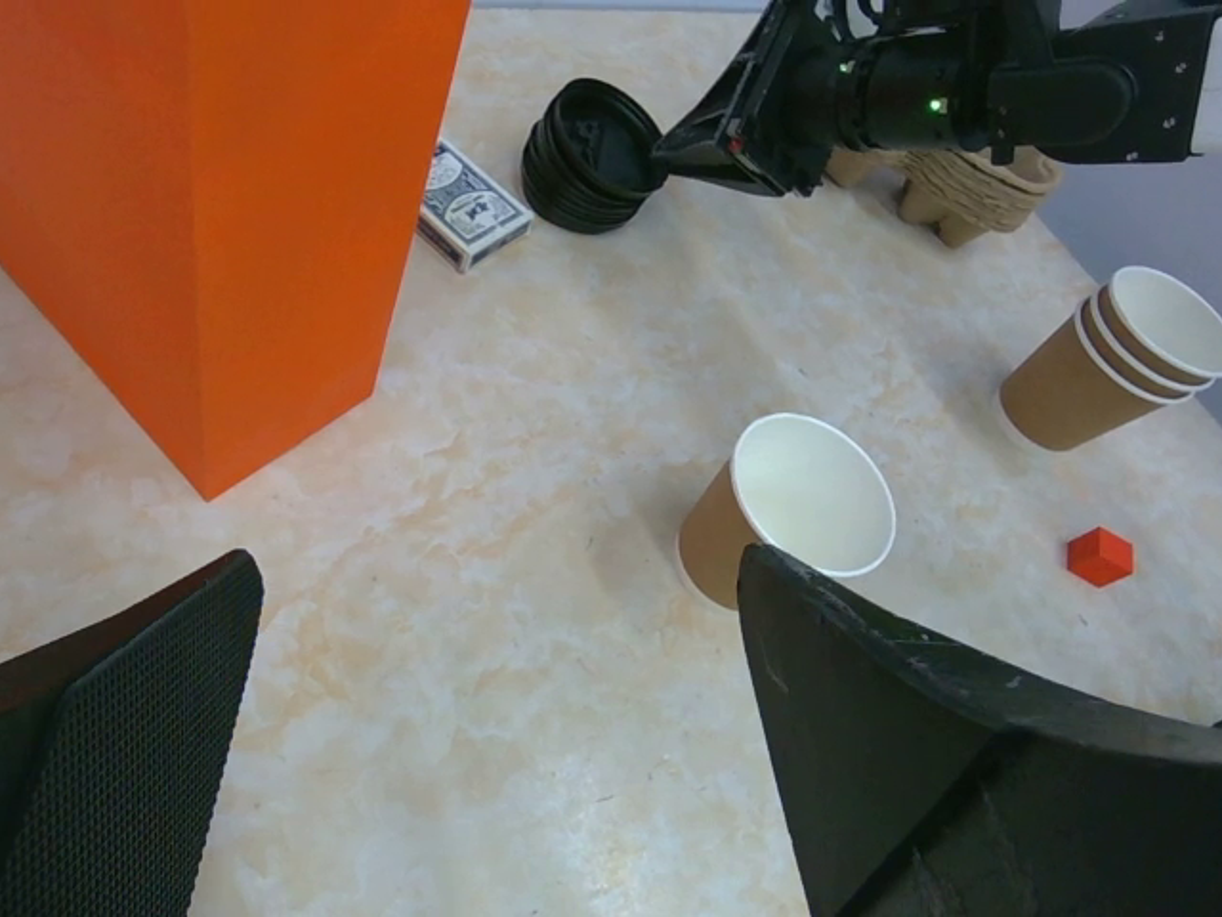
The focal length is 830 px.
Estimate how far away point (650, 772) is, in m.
0.40
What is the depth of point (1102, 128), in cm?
34.7
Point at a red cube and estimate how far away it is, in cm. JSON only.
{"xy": [1100, 553], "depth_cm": 52.5}
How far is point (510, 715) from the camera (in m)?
0.40
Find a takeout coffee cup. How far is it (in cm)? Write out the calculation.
Pixel: (797, 495)
Edge pixels: (679, 531), (880, 477)
Size in pixels = sqrt((880 - 679)**2 + (531 - 477)**2) = 208 px
Actual size ~ 10.5 cm
Depth = focal length * actual size / size in pixels = 830 * 10.5 / 208 = 41.9 cm
